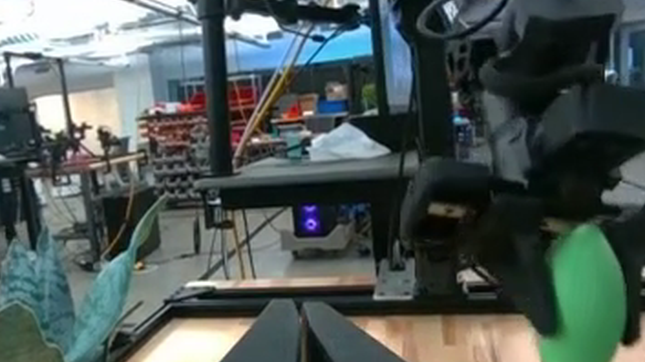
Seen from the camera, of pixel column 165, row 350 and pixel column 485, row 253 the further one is pixel column 165, row 350.
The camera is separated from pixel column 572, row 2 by 372mm.
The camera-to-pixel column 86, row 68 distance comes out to 5009mm.
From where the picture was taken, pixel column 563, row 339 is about 344mm away.
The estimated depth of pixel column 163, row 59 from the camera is 5143mm.
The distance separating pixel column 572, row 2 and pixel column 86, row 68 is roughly 5209mm.
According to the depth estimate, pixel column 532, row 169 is 377mm from the camera.
